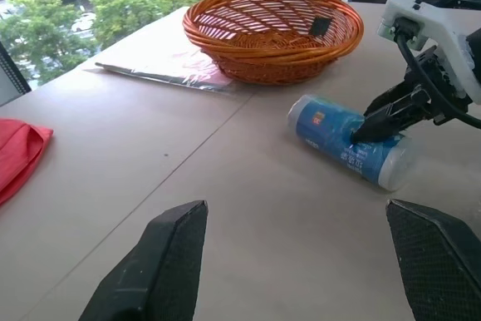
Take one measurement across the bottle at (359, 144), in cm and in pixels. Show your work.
Physical span ≈ 14.4 cm
Edge pixels: (290, 110), (411, 170)
Span in the image = √((411 - 290)² + (170 - 110)²) = 135 px
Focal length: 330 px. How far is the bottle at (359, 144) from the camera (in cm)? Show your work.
Distance from the camera = focal length × physical span / span in the image = 330 × 14.4 / 135 = 35.2 cm
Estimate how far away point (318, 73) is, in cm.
49.3
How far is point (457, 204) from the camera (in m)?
0.307
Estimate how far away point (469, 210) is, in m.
0.299
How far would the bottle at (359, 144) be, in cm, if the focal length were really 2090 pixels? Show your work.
Distance from the camera = focal length × physical span / span in the image = 2090 × 14.4 / 135 = 222.9 cm
